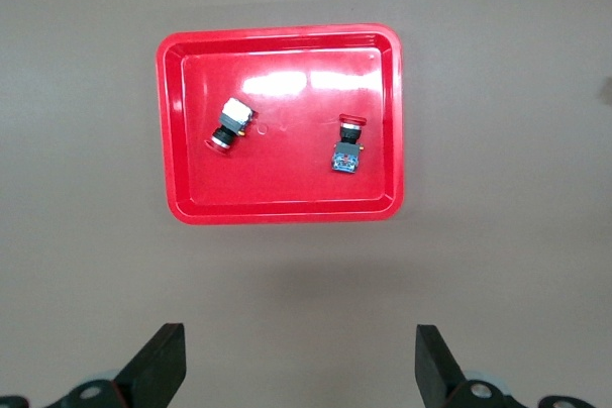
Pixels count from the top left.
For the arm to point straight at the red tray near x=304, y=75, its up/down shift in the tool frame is 18.2 centimetres up.
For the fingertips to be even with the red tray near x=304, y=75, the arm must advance 40.3 centimetres.
